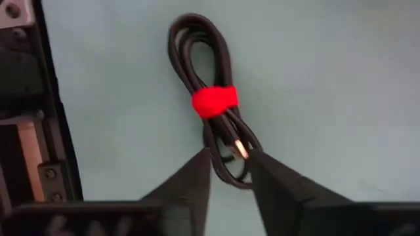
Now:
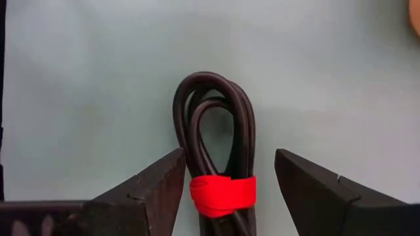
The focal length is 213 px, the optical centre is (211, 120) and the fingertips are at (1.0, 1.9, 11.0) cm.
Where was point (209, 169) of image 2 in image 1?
[202, 85]
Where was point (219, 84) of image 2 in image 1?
[202, 22]
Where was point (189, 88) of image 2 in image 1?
[178, 27]
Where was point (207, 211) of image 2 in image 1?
[206, 112]
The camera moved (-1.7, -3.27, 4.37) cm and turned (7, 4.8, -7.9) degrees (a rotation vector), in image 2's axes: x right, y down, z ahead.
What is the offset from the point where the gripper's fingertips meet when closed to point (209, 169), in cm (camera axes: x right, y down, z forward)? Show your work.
Match in image 1: (202, 85)
Lens distortion: small
Corrected for the turn = (202, 85) rotated by (-7, -4.8, 7.9) degrees = (187, 109)
Shift in y = 109 - 169 = -60 px
Pixels from centre = 109 - 120 = -11 px
Depth = (focal length * move down - pixels from centre * move ahead) / shift = (213 * (-3.27) - (-11) * 4.37) / (-60) = (-696.51 - (-48.07)) / (-60) = -648.44 / (-60) = 10.8 cm
Right of the camera = (x - centre x) * depth / focal length = (209 - 211) * 10.8 / 213 = -0.1 cm
Down from the camera = (y - centre y) * depth / focal length = (169 - 120) * 10.8 / 213 = 2.5 cm
Offset = (right, down, depth) - fingertips = (-0.1, 2.5, 10.8) - (1.0, 1.9, 11.0) = (-1.1, 0.6, -0.2) cm
Would closing now pinch that exact spot? yes
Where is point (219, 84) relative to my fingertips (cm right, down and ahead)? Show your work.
Match in image 1: (202, 22)
Lens distortion: small
Corrected for the turn = (202, 22) rotated by (-7, -4.8, 7.9) degrees = (196, 50)
Shift in y = 50 - 84 = -34 px
Pixels from centre = 50 - 120 = -70 px
Depth = (focal length * move down - pixels from centre * move ahead) / shift = (213 * (-3.27) - (-70) * 4.37) / (-34) = (-696.51 - (-305.9)) / (-34) = -390.61 / (-34) = 11.5 cm
Right of the camera = (x - centre x) * depth / focal length = (219 - 211) * 11.5 / 213 = 0.4 cm
Down from the camera = (y - centre y) * depth / focal length = (84 - 120) * 11.5 / 213 = -1.9 cm
Offset = (right, down, depth) - fingertips = (0.4, -1.9, 11.5) - (1.0, 1.9, 11.0) = (-0.6, -3.8, 0.5) cm
Would closing now pinch that exact spot? no
